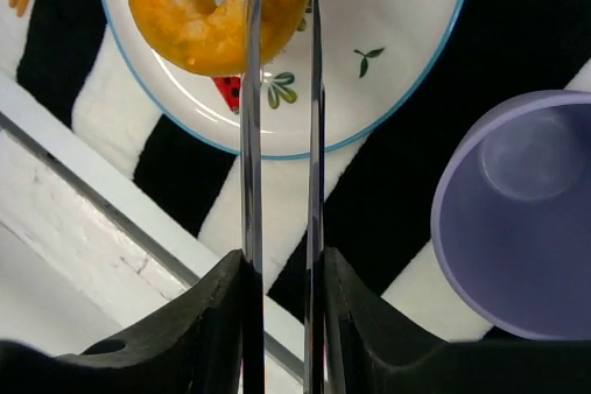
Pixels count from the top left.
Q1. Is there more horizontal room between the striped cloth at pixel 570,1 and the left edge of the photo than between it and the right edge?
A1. Yes.

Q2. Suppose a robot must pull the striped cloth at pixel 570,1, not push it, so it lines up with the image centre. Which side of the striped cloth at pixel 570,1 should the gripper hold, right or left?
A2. Left.

